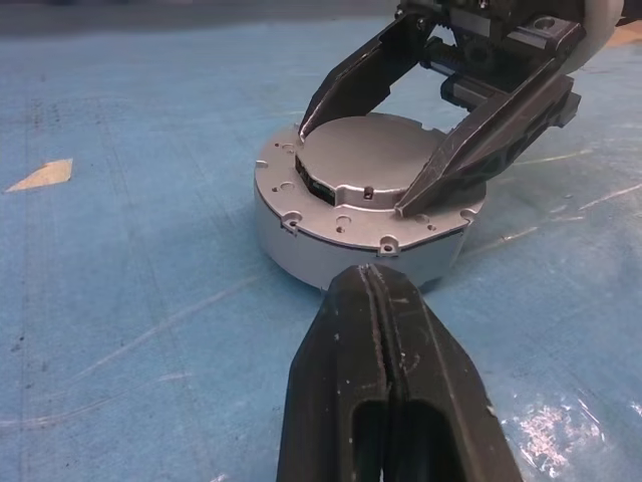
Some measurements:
I'd like the distance from the camera to the motor housing located at [341, 242]. In inches, please.
5 in
I'd like the distance from the camera to the lid located at [366, 162]. In inches, please.
6 in
I'd like the distance from the camera to the point at [62, 154]. In inches, please.
9 in
I'd like the distance from the camera to the point at [420, 176]. In inches, please.
5 in
